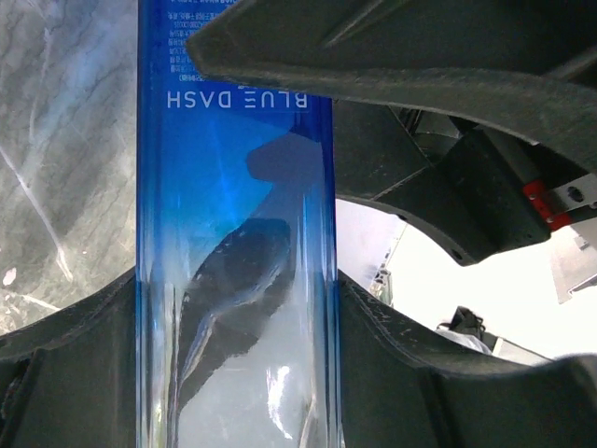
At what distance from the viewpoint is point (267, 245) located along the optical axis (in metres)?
0.118

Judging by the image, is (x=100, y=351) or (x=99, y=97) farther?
(x=99, y=97)

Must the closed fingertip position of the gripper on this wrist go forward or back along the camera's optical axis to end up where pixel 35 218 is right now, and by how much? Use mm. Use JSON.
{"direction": "forward", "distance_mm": 28}

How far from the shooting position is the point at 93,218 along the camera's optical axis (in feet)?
0.669

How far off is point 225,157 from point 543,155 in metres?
0.117

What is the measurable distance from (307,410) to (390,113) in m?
0.144

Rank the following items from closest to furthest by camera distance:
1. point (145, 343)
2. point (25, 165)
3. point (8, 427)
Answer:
1. point (8, 427)
2. point (145, 343)
3. point (25, 165)

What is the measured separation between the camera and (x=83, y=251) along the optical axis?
205 millimetres

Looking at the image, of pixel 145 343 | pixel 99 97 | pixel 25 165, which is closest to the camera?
pixel 145 343

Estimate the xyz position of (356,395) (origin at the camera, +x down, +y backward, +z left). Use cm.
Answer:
(4.4, -10.5, -1.5)

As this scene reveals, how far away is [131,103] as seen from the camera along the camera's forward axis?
0.202 metres

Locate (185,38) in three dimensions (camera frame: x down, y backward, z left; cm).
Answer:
(-5.5, -11.7, 3.4)

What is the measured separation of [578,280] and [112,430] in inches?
27.68

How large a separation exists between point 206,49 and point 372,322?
8.1cm

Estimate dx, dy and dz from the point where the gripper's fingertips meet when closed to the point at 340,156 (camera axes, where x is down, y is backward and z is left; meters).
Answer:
(-0.051, -0.049, -0.040)

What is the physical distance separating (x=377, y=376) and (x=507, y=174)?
0.107m

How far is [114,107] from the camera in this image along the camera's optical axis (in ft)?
0.636

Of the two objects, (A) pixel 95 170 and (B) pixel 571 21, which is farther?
(A) pixel 95 170

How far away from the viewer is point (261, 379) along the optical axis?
11.4cm

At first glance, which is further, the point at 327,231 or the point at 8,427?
the point at 327,231

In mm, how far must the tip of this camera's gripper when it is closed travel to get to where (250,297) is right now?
33

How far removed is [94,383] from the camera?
3.33 inches

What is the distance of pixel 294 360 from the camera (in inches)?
4.59

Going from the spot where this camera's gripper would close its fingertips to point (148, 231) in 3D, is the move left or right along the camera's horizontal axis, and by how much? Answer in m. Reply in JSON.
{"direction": "left", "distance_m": 0.023}

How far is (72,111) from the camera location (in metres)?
0.176

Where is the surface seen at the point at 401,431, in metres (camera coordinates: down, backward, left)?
(0.038, -0.074, -0.019)

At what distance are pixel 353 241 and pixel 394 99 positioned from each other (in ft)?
1.736
